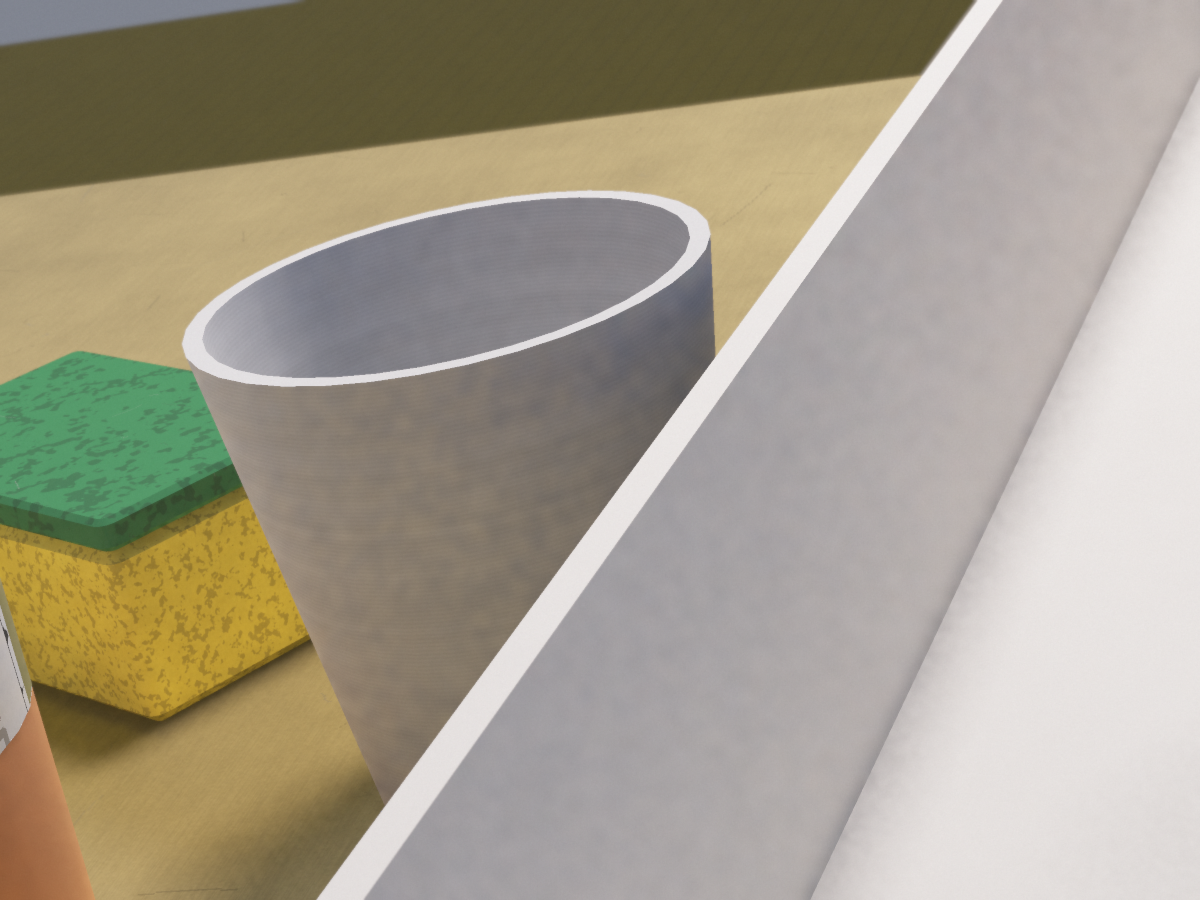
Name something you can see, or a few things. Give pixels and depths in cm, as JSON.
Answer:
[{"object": "sponge", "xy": [132, 538], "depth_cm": 51.9}]

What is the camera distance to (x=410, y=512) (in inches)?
17.07

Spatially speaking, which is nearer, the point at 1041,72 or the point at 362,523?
the point at 362,523

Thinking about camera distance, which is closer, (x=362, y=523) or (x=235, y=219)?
(x=362, y=523)

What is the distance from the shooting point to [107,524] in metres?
0.515

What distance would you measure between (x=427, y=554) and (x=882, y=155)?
10.5cm

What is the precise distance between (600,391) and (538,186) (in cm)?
36.5

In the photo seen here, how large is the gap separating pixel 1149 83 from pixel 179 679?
0.913 feet

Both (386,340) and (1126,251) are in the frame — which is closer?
(386,340)

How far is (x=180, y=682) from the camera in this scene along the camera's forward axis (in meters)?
0.529

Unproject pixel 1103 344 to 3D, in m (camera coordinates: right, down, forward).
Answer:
(0.096, -0.020, 0.597)

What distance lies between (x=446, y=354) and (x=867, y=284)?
0.233ft

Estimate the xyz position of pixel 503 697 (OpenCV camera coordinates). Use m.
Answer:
(-0.010, 0.026, 0.331)

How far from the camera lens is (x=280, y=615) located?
54.2 centimetres

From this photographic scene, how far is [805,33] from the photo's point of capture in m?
4.612

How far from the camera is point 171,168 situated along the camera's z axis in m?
4.635

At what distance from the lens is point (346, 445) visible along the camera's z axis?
430mm

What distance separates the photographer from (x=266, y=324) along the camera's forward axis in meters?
0.480
